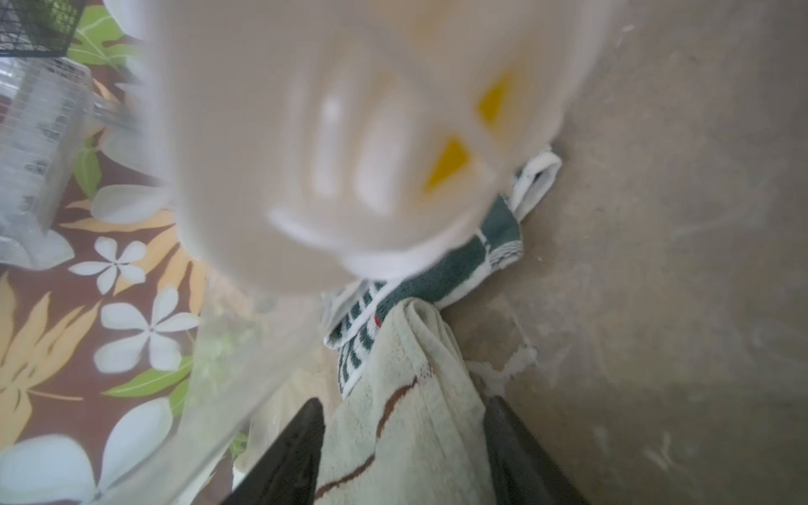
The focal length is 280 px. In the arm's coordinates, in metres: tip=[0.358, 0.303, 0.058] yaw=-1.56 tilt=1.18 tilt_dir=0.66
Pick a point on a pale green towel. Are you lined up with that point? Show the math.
Pale green towel: pixel (406, 358)
Where the gripper would land if lowered vertically: (440, 410)
Error right in the picture ~ -0.017 m
Error up in the picture ~ 0.017 m
Picture right, in the arm's axes = (cos(yaw), sin(yaw)) = (cos(-1.56), sin(-1.56)) = (0.011, -1.000)
Picture up, in the arm's axes = (-sin(yaw), cos(yaw)) = (1.000, 0.011)
Move = error right * picture right + error up * picture up = -0.017 * (0.011, -1.000) + 0.017 * (1.000, 0.011) = (0.017, 0.017) m
New position = tip + move = (0.358, 0.303) + (0.017, 0.017) = (0.375, 0.320) m
Distance to move = sqrt(0.017**2 + 0.017**2) = 0.024 m
Lined up (within 0.02 m)? 0.024 >= 0.02, so no
